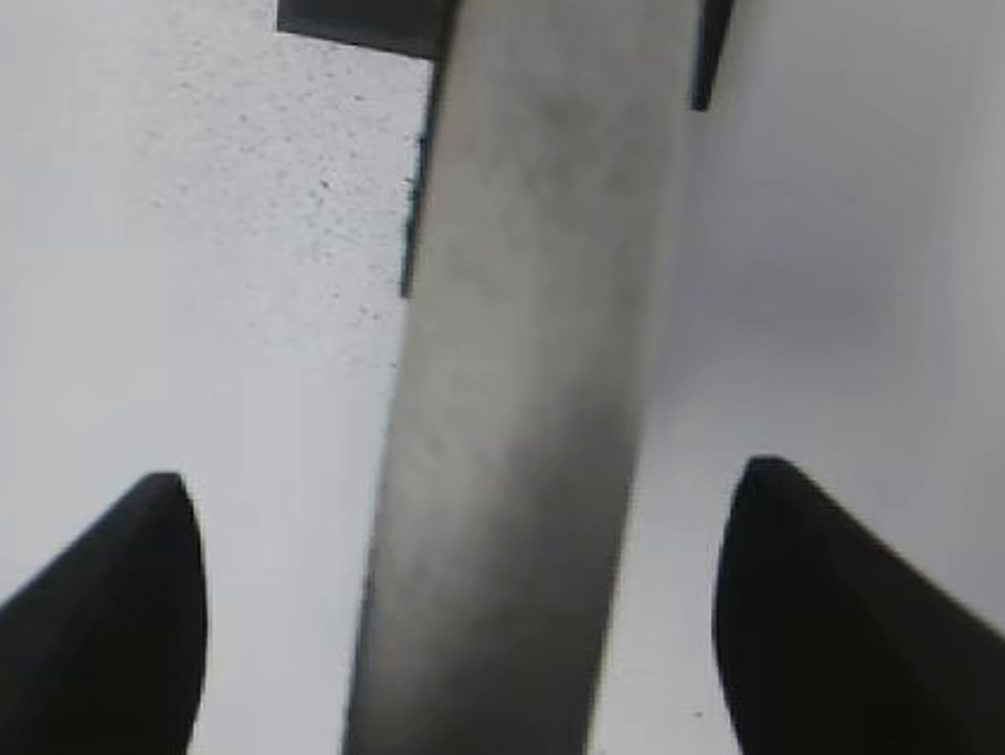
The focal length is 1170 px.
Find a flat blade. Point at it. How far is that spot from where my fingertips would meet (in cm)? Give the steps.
Where the fingertips would meet: pixel (466, 562), depth ~ 12.1 cm
Flat blade: pixel (533, 340), depth ~ 7.9 cm
Forward = object depth - fingertip depth = 7.9 - 12.1 = -4.2 cm
Right of the fingertips ~ 0.5 cm
Down from the fingertips ~ -2.4 cm
Distance = sqrt(forward**2 + right**2 + down**2) = sqrt((-4.2)**2 + 0.5**2 + (-2.4)**2) = 4.9 cm
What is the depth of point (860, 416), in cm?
24.3
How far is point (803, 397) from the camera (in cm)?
24.2
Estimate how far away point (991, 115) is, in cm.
21.8
